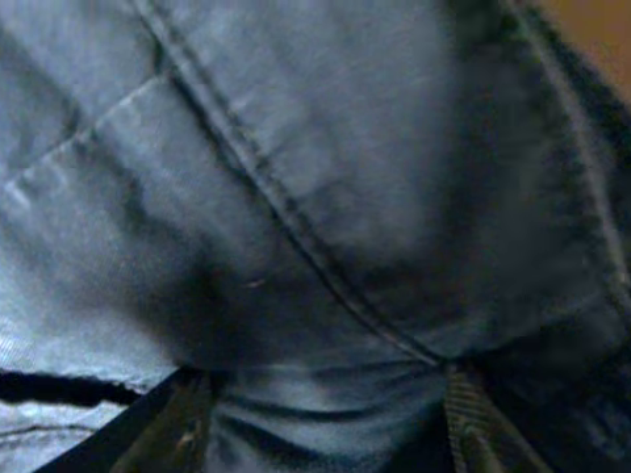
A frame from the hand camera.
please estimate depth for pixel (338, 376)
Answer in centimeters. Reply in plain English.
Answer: From the viewpoint of this photo, pixel (338, 376) is 9.6 cm away.
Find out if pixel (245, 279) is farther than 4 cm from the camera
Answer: Yep
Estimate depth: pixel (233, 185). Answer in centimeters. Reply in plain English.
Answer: From the lens, pixel (233, 185) is about 8.1 cm away.
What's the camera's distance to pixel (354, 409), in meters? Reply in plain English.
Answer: Pixel (354, 409) is at a depth of 0.099 m.
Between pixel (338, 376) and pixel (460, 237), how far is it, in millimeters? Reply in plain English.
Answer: In the real scene, pixel (460, 237) and pixel (338, 376) are separated by 41 mm, point to point.
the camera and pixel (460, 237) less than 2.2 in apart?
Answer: Nope
